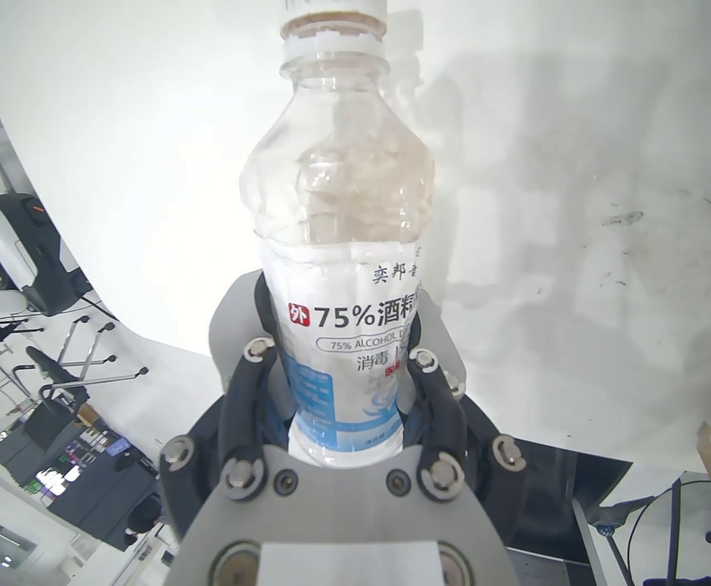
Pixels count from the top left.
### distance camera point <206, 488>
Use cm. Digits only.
6.4

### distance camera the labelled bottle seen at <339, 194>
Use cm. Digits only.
6.6

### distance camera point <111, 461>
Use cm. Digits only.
346.6

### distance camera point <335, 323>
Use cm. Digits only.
8.3

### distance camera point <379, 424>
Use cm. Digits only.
10.9

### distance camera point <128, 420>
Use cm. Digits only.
311.3

